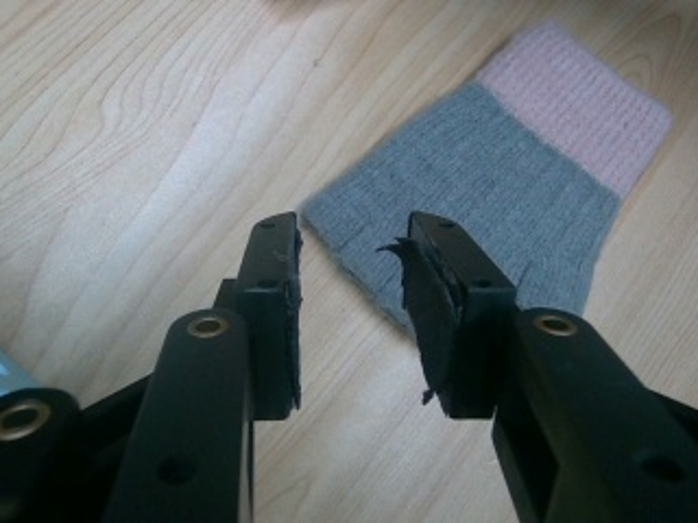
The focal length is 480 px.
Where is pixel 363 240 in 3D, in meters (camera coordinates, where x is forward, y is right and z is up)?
(0.189, 0.005, 0.008)

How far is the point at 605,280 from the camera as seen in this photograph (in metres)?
0.21

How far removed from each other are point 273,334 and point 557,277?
0.512ft

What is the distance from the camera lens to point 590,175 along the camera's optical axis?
0.22 metres

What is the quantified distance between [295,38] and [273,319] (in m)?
0.17

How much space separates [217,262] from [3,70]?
4.68 inches

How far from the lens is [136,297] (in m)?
0.17

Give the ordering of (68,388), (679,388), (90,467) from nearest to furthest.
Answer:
(90,467) → (68,388) → (679,388)

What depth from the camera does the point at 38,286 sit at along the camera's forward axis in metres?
0.17

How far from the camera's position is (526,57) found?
0.23 meters

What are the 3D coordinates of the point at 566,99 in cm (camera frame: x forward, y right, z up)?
(23.2, 10.3, 7.8)

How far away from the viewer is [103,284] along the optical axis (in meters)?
0.17

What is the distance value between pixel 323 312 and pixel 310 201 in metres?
0.05

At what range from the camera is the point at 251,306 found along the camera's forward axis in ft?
0.26

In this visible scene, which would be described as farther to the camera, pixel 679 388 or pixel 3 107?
pixel 679 388

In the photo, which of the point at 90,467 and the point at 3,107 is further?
the point at 3,107

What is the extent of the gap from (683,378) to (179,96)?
0.25 m

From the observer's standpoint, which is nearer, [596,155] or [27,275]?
[27,275]

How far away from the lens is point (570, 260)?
0.675 ft

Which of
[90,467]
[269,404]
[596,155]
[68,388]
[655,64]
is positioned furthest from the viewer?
[655,64]

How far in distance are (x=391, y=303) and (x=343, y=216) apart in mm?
40

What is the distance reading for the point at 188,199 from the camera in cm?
18.5

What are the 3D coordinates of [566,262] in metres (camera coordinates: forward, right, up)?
(0.205, 0.091, 0.000)
